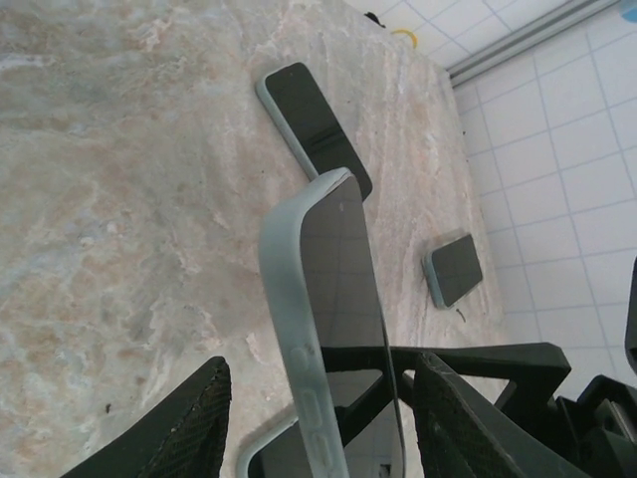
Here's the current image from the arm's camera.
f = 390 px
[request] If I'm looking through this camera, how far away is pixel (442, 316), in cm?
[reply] Roughly 48 centimeters from the viewpoint.
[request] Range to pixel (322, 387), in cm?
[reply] 10 centimeters or so.
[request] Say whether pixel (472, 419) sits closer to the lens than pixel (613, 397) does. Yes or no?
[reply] Yes
